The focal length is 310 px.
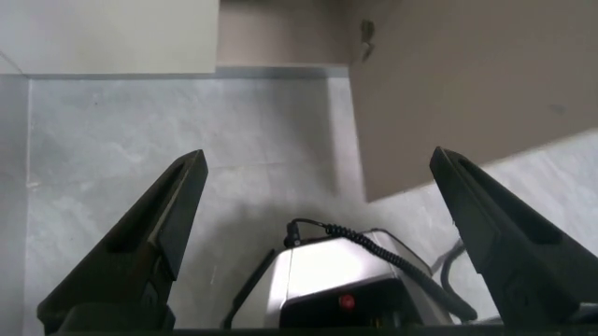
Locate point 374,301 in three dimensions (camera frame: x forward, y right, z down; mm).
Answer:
(584, 151, 249)

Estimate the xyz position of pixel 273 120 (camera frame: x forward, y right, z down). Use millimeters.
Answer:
(888, -66, -149)

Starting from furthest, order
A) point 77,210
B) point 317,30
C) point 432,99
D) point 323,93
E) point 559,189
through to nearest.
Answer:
point 559,189
point 323,93
point 317,30
point 77,210
point 432,99

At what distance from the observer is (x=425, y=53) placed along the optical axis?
1.953 feet

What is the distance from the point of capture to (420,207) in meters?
0.963

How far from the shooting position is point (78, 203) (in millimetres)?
692

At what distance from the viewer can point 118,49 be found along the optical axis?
0.604 m

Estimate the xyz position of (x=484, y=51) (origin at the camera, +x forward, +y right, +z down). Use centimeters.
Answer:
(47.9, 30.0, -19.2)

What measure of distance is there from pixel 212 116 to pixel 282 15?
334 millimetres

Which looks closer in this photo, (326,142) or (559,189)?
(326,142)

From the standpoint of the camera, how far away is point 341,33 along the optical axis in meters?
0.864

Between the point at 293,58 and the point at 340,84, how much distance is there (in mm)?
246

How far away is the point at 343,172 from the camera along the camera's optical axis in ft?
2.990

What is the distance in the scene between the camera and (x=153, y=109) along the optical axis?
0.795 meters

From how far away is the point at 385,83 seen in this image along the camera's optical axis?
0.722 meters

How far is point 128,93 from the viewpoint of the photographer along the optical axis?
2.572 ft

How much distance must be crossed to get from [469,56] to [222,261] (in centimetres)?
67.7

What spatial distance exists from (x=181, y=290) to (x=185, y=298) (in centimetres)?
1.9

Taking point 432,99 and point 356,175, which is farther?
point 356,175

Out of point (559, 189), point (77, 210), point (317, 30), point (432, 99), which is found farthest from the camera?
point (559, 189)

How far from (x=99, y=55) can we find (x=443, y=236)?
40.68 inches

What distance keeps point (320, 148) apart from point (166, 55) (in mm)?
471

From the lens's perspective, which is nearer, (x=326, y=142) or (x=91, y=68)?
(x=91, y=68)
